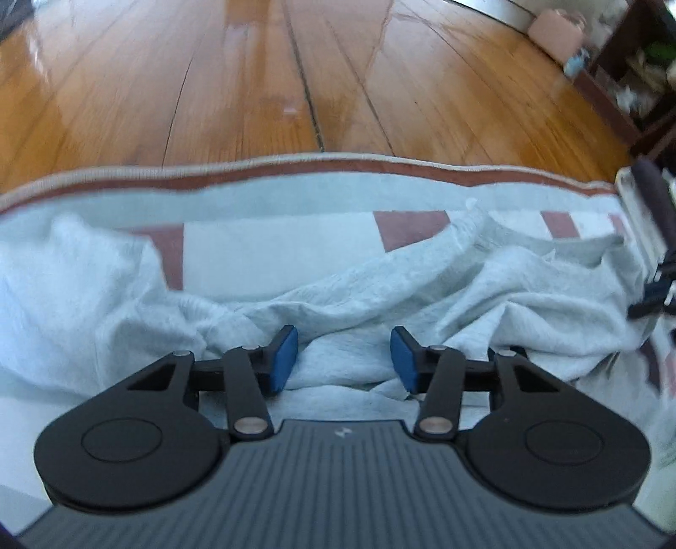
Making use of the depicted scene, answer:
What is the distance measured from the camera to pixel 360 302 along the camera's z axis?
6.13 inches

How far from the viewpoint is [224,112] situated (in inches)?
9.08

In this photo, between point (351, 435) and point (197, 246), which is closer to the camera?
point (351, 435)

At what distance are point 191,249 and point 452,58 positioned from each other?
0.51m

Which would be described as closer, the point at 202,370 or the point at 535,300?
the point at 202,370

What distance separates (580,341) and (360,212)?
18.0 cm

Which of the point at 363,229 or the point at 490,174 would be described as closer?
the point at 363,229

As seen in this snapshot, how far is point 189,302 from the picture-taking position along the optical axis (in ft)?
0.47

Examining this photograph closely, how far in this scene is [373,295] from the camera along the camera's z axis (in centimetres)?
15.8

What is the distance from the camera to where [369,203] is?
0.21 meters

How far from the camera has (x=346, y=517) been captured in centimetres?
4.0

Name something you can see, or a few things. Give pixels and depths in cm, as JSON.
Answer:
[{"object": "wooden floor", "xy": [262, 80], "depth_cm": 26.4}]

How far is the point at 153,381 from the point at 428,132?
0.30m

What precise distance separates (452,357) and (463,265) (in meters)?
0.09

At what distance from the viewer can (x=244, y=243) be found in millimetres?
179

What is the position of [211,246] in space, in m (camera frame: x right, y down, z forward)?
(-0.076, -0.013, 0.173)

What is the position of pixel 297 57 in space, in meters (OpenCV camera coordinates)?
(-0.050, -0.245, 0.299)

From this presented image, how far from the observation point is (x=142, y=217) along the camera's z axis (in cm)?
17.2
